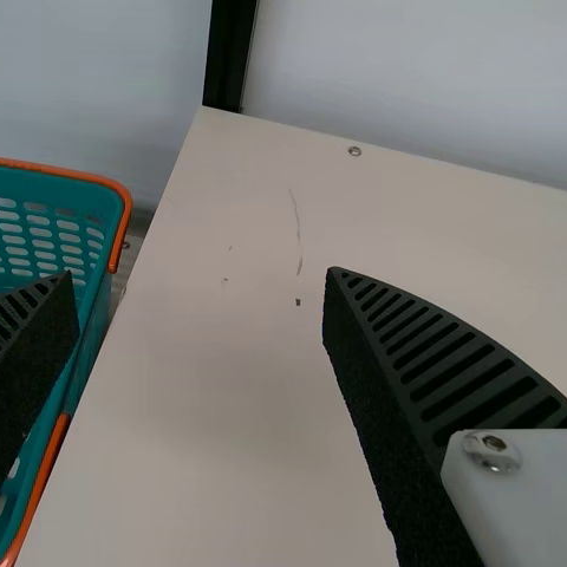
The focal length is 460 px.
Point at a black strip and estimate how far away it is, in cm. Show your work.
Pixel: (232, 24)
Edges: (208, 50), (247, 56)
Span in pixels = √((247 − 208)² + (56 − 50)²) = 39 px
True span ≈ 3.9 cm
Distance from the camera = focal length × true span / span in pixels = 460 × 3.9 / 39 = 46.0 cm
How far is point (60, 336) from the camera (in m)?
0.124
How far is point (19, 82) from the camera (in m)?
0.563
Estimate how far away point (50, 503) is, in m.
0.252
